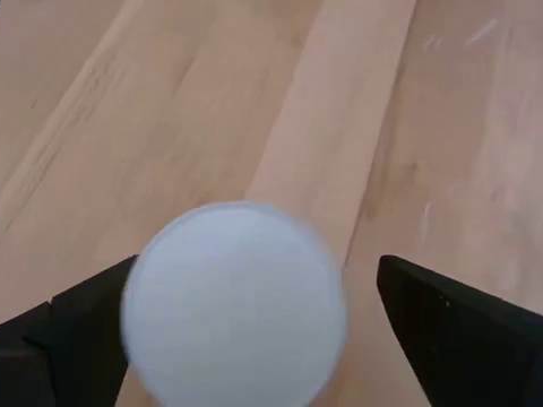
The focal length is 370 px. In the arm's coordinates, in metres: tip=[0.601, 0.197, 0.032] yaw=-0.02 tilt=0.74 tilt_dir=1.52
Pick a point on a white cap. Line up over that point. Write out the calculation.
White cap: pixel (234, 304)
Where the gripper would land: (269, 267)
Error right in the picture ≈ -0.011 m
Error up in the picture ≈ -0.014 m
Picture right, in the arm's axes = (cos(yaw), sin(yaw)) = (cos(-0.02), sin(-0.02)) = (1.000, -0.020)
Picture up, in the arm's axes = (-sin(yaw), cos(yaw)) = (0.020, 1.000)
Move = error right × picture right + error up × picture up = -0.011 × (1.000, -0.020) + (-0.014) × (0.020, 1.000) = (-0.011, -0.014) m
New position = tip + move = (0.601, 0.197) + (-0.011, -0.014) = (0.590, 0.183) m
Distance to move = √((-0.011)² + (-0.014)²) = 0.018 m
Already lined up (within 0.02 m)? 0.018 < 0.02, so yes
